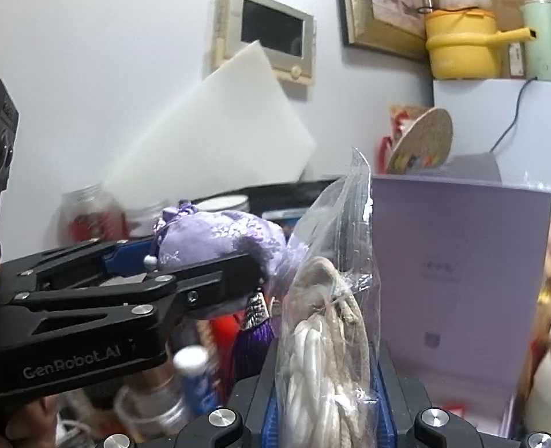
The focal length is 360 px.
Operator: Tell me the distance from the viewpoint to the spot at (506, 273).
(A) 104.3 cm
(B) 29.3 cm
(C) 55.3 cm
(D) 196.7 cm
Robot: B
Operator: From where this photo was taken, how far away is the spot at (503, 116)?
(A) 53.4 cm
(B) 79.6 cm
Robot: B
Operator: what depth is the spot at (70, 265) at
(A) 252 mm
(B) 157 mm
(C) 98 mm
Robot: B
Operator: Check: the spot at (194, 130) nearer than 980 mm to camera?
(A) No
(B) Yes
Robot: B
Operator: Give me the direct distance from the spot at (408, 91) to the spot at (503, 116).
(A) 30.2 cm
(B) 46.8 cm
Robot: A
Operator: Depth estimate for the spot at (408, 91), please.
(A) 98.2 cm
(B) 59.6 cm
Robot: A
